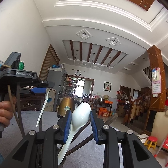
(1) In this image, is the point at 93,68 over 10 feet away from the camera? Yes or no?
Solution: Yes.
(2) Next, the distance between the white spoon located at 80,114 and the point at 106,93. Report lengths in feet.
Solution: 16.4 feet.
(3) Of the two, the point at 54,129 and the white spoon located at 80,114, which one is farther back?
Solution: The white spoon located at 80,114.
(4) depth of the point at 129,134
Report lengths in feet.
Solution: 0.2 feet.
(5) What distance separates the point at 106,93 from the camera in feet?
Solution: 16.0 feet.
